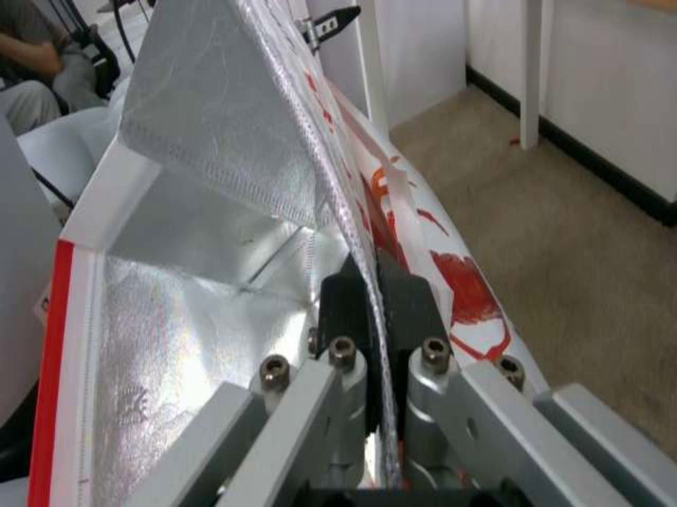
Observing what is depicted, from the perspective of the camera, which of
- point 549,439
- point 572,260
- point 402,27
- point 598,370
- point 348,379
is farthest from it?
point 402,27

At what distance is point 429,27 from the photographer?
134.7 cm

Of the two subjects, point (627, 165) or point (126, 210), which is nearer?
point (126, 210)

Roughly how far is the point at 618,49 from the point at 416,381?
1.095m

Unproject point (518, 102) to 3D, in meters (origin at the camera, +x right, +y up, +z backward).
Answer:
(0.666, 0.429, -1.267)

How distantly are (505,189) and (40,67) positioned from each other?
2.115 metres

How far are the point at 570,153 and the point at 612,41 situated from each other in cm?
29.3

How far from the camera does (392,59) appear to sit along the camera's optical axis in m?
1.372

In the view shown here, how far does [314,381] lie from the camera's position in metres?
0.081

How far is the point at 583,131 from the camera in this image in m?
1.025

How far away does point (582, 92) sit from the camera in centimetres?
98.5

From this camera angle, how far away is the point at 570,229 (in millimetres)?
949

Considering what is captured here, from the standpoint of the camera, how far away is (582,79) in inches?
38.24

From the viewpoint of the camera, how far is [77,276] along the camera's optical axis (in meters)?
0.236

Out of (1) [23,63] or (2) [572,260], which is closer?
(2) [572,260]

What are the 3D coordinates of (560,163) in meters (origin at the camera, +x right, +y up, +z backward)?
(0.711, 0.224, -1.096)

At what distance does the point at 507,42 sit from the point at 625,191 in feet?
1.840

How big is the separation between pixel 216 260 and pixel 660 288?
992 mm

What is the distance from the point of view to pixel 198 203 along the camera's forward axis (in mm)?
240

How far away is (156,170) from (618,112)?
1121mm

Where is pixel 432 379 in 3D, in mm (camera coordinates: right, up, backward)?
(24, -24, -88)

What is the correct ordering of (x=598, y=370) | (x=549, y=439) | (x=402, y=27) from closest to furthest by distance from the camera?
(x=549, y=439)
(x=598, y=370)
(x=402, y=27)
